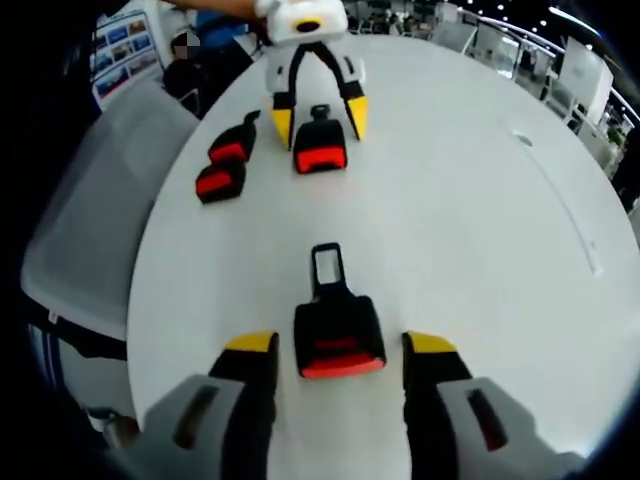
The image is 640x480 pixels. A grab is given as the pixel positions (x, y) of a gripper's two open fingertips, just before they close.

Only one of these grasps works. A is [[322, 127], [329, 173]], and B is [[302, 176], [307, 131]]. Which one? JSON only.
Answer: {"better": "A", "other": "blocked"}

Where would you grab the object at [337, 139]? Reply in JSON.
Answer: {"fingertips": [[290, 152], [353, 143]]}

